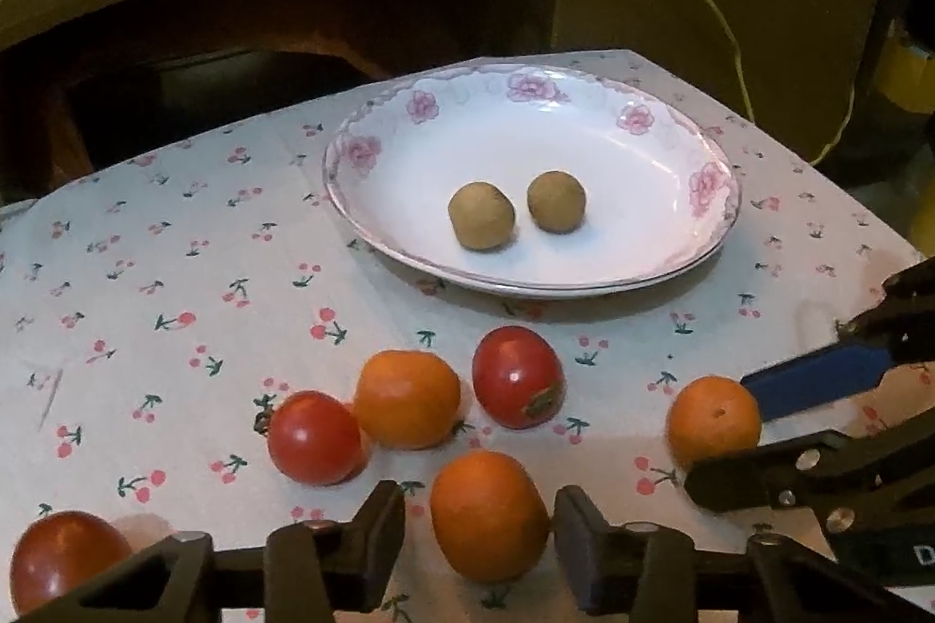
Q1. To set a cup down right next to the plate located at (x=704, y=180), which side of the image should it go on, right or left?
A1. right

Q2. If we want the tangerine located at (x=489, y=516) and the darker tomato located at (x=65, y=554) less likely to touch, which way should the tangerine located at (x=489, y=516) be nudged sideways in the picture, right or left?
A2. right

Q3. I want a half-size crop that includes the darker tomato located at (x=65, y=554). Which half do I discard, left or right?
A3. right

